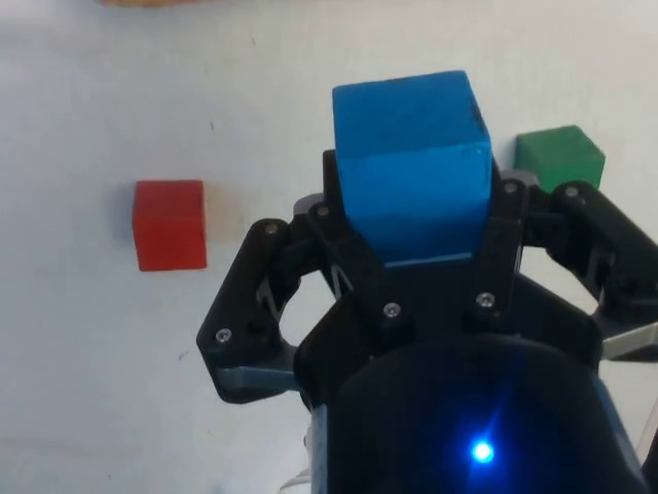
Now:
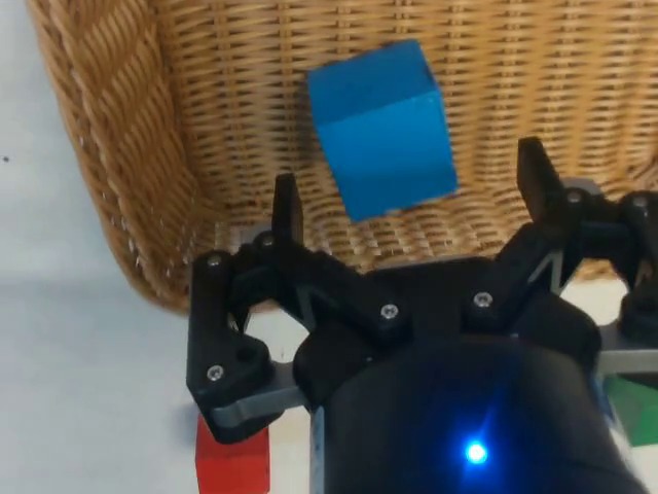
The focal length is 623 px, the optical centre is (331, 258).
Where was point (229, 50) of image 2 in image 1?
out of view
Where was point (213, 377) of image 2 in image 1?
moved
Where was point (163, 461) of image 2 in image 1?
[107, 258]
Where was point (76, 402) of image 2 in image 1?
[17, 180]
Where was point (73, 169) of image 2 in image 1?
out of view
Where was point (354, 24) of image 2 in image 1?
out of view
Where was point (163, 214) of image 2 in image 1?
out of view
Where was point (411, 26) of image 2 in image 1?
out of view
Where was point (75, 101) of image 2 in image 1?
out of view
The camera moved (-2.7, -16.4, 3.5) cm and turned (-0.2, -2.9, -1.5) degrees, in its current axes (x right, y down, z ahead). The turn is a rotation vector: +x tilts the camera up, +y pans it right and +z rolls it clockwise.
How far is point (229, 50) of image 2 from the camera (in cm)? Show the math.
In image 1: out of view, so can't triangulate
Depth by eye ≈ 27.3 cm
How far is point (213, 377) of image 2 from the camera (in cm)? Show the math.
In image 1: it moved, so can't triangulate
Depth by eye ≈ 14.3 cm
